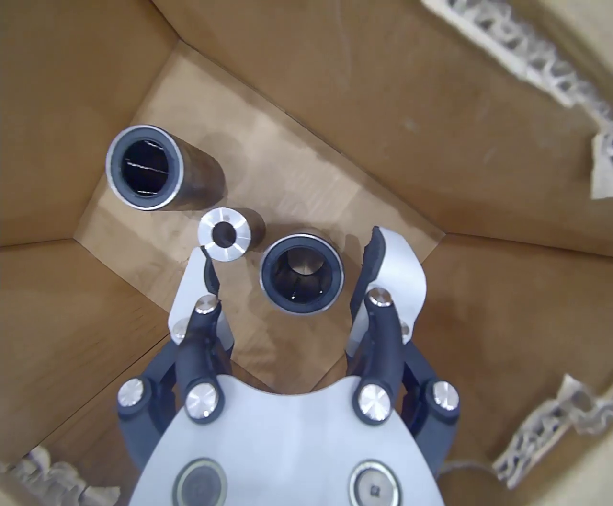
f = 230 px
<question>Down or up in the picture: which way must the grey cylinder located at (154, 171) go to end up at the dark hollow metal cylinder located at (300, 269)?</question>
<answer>down</answer>
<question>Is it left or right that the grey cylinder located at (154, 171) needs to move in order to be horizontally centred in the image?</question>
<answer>right</answer>
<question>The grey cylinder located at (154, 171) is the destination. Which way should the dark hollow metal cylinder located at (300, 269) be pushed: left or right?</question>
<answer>left</answer>
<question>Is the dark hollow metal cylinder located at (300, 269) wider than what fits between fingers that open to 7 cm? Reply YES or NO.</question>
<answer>NO</answer>
